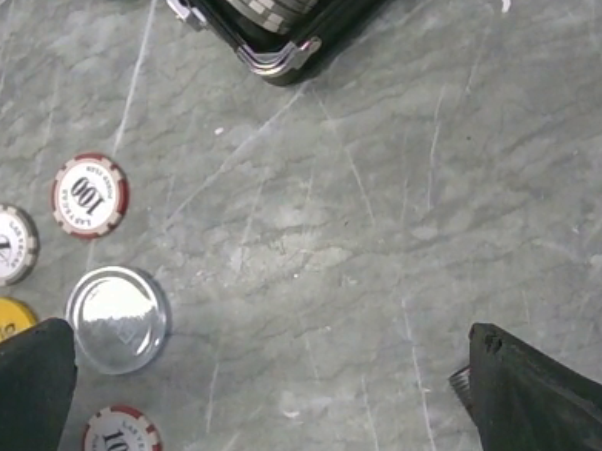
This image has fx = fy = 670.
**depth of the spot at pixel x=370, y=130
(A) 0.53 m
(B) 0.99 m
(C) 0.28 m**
C

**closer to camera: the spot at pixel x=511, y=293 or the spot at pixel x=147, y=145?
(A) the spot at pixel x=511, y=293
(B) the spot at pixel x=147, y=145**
A

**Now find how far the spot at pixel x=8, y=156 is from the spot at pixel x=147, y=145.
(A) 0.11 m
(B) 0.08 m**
B

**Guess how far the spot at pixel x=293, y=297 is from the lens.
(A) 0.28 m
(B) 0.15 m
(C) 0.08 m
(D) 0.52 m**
A

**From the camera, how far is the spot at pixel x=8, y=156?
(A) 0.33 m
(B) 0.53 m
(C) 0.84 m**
A

